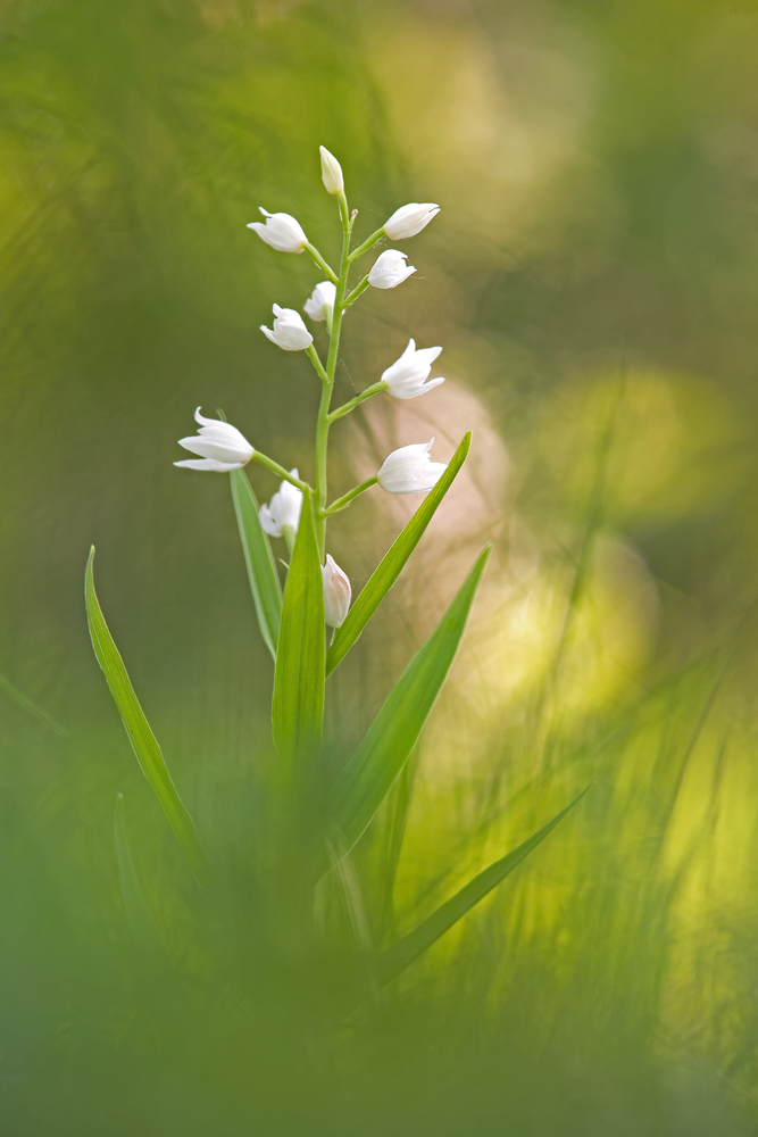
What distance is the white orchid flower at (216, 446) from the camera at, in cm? 22.7
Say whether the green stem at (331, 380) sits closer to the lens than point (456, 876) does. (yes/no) No
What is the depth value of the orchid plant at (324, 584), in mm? 222
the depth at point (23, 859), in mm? 132
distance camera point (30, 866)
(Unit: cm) 13.1
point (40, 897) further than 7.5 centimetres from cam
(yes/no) Yes
